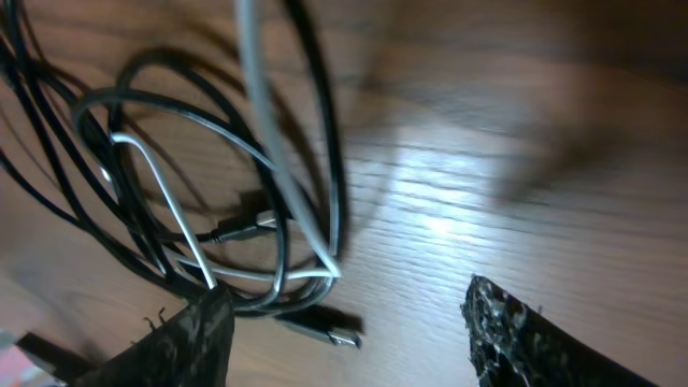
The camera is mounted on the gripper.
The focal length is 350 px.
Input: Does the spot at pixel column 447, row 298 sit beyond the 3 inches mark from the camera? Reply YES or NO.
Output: YES
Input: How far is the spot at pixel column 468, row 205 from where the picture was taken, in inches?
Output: roughly 4 inches
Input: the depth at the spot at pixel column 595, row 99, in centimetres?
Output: roughly 8 centimetres
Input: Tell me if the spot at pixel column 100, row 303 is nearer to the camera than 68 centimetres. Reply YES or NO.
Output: YES
